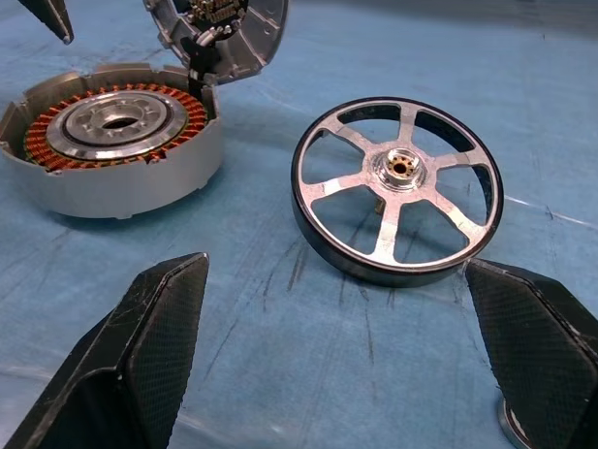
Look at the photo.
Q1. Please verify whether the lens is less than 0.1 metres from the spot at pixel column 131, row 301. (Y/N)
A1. Y

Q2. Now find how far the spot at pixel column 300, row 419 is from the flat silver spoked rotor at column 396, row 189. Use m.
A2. 0.088 metres

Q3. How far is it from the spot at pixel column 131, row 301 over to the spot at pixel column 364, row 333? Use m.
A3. 0.087 metres

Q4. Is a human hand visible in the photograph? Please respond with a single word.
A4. No

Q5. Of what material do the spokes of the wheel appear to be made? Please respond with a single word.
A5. Metal

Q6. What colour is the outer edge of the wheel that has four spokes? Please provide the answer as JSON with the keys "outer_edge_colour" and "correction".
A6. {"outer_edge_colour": "black", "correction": "The wheel has six spokes, not four."}

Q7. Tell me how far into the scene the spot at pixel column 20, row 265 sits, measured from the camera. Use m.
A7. 0.149 metres

